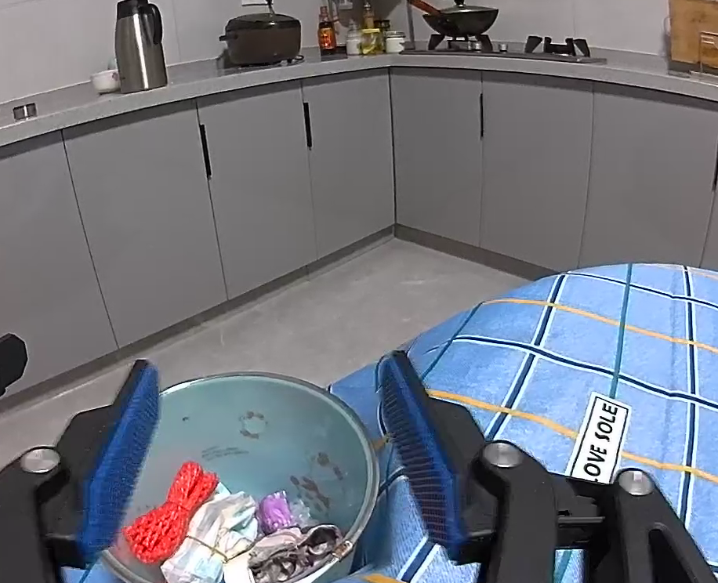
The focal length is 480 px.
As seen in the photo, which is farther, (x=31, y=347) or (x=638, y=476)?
(x=31, y=347)

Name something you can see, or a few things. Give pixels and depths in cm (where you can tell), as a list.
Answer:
- round pale-green metal bin (272, 436): 44.0 cm
- blue checked cloth (664, 436)

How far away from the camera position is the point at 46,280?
1053mm

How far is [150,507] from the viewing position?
0.391 meters

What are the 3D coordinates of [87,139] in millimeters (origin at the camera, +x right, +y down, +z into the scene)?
(-659, -372, 1010)

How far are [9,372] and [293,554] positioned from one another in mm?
285

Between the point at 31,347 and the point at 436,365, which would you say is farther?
the point at 31,347

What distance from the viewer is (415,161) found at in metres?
1.864

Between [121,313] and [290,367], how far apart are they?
1.691 ft

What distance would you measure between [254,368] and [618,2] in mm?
1920

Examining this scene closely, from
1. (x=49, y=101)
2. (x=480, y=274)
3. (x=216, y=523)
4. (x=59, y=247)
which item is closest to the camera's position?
(x=216, y=523)

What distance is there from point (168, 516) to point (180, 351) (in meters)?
1.143

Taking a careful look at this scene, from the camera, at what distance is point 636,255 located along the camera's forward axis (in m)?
1.384

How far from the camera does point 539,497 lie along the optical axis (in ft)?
0.254

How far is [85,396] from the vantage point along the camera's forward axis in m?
1.215

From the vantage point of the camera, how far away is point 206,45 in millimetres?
1716

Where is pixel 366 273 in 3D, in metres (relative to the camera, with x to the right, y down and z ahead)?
(0.029, -0.070, 1.858)

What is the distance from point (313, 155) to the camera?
160.0 cm
